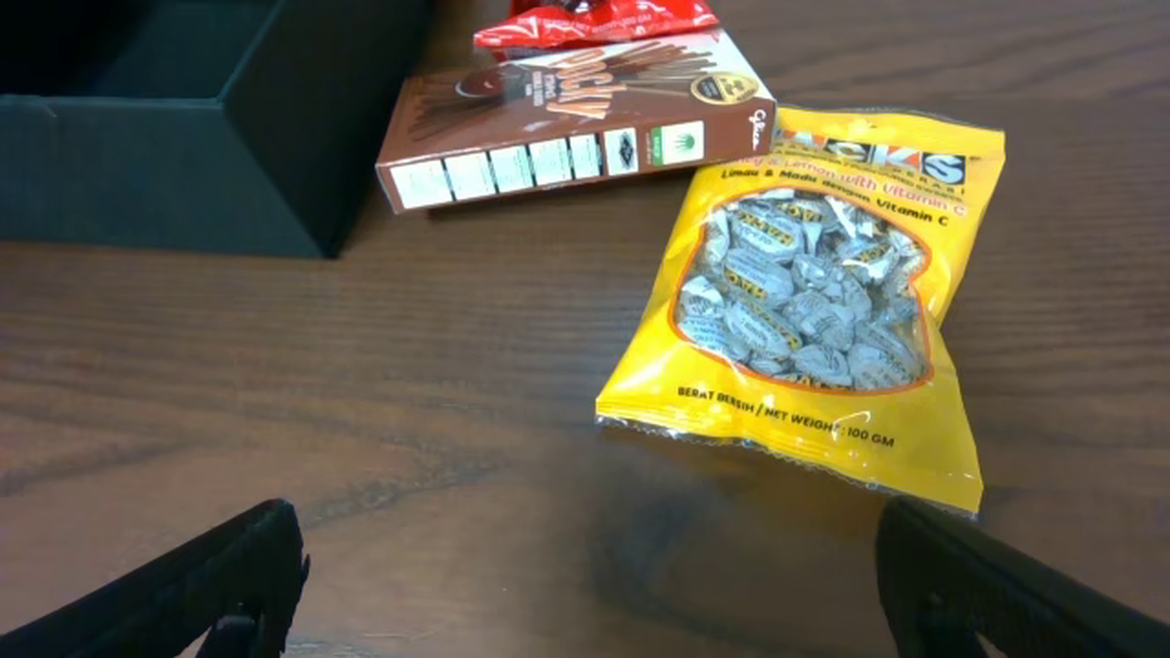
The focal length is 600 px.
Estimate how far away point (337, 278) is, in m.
0.24
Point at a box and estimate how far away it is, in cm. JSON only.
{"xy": [591, 116], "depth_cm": 21.8}
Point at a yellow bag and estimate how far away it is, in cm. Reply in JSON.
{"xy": [787, 359], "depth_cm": 17.9}
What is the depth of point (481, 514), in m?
0.19
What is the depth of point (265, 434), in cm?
20.4
